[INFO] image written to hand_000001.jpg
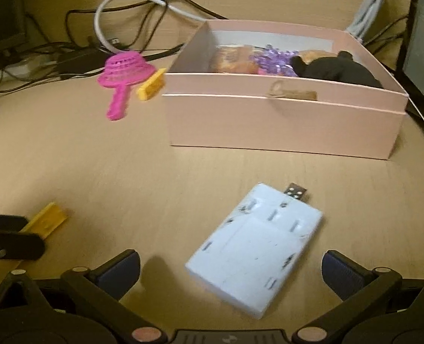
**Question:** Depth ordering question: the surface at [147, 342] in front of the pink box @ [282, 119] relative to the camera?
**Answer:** yes

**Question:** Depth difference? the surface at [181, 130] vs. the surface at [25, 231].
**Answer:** Around 7.6 cm, I think.

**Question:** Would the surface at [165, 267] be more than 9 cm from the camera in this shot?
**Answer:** yes

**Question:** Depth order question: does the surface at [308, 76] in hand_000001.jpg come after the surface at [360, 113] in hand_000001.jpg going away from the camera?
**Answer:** yes

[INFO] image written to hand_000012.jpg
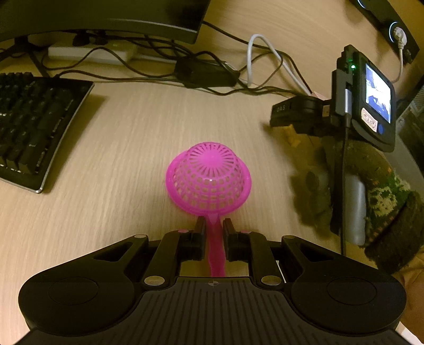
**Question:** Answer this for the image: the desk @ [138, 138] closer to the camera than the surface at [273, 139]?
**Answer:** yes

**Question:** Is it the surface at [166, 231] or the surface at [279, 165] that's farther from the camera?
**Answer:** the surface at [279, 165]

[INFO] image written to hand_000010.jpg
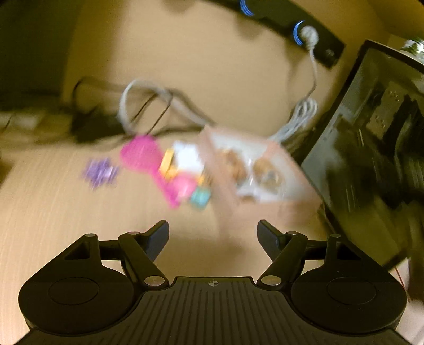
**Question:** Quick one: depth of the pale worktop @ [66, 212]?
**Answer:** The pale worktop @ [66, 212] sits about 20.9 cm away.

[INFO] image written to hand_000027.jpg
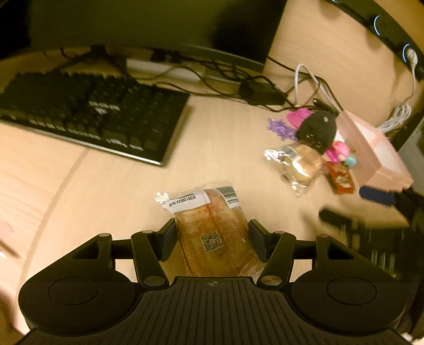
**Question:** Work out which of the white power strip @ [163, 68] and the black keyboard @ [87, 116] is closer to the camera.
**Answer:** The closer one is the black keyboard.

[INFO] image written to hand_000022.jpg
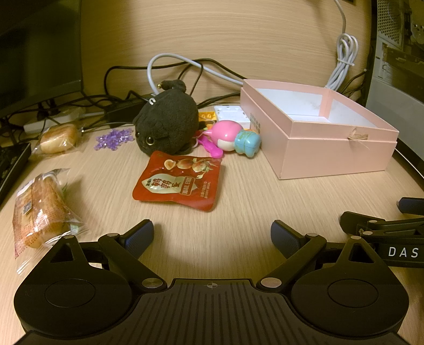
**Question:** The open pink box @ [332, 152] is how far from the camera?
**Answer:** That's 19.6 cm.

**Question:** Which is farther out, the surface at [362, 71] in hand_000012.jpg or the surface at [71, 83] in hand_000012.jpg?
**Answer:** That's the surface at [71, 83] in hand_000012.jpg.

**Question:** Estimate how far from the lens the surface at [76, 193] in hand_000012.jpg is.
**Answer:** Roughly 14.6 cm from the viewpoint.

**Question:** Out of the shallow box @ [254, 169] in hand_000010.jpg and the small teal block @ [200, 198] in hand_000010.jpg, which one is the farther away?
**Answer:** Farther: the shallow box

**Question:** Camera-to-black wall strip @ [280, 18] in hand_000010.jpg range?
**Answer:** Close to 29.0 cm.

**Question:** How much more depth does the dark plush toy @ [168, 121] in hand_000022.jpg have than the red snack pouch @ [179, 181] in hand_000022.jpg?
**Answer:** 2.9 cm more distance.

